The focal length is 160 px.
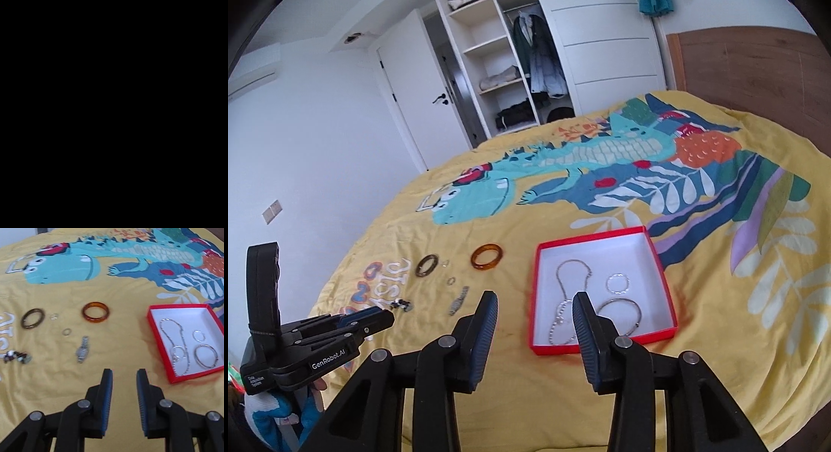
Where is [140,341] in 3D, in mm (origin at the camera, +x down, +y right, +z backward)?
(5, 68, -374)

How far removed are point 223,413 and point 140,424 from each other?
18.7 cm

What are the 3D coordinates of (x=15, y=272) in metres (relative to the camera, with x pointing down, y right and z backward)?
(-0.299, -0.454, -0.584)

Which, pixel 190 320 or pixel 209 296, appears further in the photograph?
pixel 209 296

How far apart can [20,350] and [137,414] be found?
305 mm

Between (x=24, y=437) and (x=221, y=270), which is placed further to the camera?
(x=221, y=270)

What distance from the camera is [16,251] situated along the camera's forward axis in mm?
779

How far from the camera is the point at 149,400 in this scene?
0.082 metres

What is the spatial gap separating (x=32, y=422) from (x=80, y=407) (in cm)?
2.8

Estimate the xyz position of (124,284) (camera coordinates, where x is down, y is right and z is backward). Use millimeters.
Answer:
(-185, 41, -511)

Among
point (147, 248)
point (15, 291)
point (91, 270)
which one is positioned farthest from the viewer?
point (147, 248)

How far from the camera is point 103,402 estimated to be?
0.281ft

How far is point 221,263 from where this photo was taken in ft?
1.941

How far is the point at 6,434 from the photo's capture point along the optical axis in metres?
0.221

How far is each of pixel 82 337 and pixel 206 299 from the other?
440mm

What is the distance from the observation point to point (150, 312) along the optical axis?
0.390 metres

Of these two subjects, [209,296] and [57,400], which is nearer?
[57,400]

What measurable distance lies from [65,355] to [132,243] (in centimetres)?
73.4

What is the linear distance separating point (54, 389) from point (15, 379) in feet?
0.335

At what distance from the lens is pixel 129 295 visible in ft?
1.577

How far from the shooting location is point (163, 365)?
33.7 centimetres

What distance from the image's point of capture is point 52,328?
1.310ft

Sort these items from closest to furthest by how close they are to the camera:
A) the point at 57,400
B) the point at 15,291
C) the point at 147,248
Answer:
1. the point at 57,400
2. the point at 15,291
3. the point at 147,248
